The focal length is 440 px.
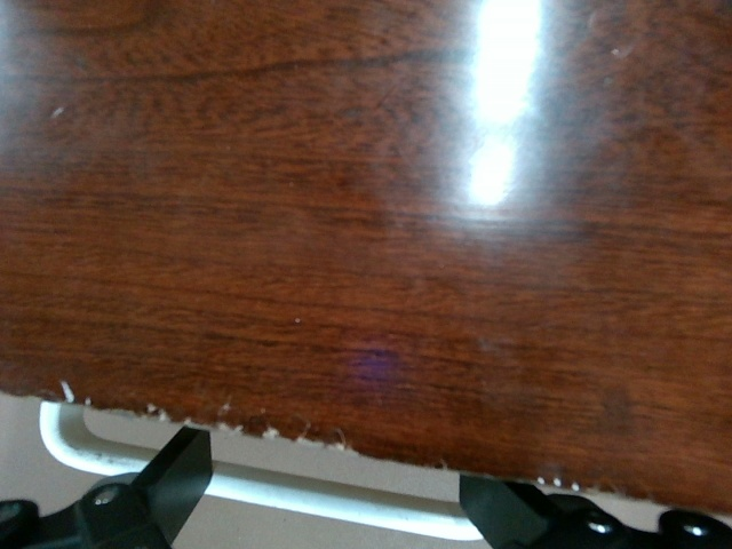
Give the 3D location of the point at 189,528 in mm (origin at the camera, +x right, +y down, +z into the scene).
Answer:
(-78, 108, 190)

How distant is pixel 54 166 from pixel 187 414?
0.068 m

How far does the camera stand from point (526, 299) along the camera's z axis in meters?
0.094

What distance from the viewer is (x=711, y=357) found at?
0.090 metres

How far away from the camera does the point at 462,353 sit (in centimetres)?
9.4

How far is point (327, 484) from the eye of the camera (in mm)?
152

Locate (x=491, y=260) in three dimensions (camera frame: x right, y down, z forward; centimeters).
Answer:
(2.6, -0.4, 9.6)

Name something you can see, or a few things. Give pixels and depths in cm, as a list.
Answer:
- white handle [285, 486]: 14.9 cm

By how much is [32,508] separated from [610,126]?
155mm

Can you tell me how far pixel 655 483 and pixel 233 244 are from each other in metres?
0.101

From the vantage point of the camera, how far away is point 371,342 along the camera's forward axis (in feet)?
0.313

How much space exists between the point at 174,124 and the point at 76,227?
0.110ft

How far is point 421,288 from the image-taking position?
0.096 metres

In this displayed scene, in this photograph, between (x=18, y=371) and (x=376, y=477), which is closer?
(x=18, y=371)

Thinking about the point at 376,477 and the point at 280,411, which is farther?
the point at 376,477

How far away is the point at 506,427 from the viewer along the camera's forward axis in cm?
9.1

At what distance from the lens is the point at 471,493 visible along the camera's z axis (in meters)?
0.136
